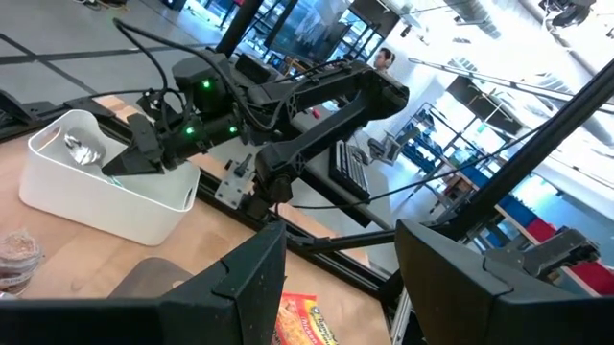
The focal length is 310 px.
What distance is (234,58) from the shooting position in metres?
0.98

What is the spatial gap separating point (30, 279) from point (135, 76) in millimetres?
3000

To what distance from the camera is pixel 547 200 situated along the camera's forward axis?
4193mm

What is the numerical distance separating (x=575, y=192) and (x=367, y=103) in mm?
4830

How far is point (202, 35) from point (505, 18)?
4058mm

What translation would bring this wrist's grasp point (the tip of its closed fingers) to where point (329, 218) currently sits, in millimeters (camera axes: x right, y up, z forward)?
(46, -102, 760)

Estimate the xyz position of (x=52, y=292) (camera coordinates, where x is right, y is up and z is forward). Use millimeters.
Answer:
(-265, -121, 317)

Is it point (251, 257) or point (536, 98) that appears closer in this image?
point (251, 257)

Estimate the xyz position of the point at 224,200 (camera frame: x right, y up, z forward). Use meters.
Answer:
(-0.165, -0.048, 0.599)

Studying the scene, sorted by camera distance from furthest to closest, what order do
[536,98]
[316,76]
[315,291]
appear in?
[536,98] > [315,291] > [316,76]

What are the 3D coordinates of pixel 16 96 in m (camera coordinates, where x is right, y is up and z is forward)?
(-1.638, 0.445, 1.724)

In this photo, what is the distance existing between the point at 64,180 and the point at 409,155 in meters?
4.82

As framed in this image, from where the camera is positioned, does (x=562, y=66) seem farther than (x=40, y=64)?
Yes

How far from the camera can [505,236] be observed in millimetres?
3944

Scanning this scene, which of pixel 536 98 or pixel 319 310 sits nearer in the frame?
pixel 319 310

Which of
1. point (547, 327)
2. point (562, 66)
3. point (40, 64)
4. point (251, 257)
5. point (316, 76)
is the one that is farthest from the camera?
point (562, 66)

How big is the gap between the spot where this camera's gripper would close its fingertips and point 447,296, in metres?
0.04

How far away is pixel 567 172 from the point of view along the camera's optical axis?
13.702 feet

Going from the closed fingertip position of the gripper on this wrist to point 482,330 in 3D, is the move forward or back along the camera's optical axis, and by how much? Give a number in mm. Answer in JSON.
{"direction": "back", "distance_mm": 48}

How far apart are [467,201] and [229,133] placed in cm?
47.8

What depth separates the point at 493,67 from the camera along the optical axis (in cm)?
428.6

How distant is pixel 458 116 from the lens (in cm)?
457.1

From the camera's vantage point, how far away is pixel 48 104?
0.51m

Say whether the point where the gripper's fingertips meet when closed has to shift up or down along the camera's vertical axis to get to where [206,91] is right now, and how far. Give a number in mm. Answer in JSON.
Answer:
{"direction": "up", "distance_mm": 134}

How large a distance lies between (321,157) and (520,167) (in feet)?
1.96

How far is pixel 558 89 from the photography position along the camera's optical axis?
12.660ft

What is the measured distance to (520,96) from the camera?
425.9 centimetres
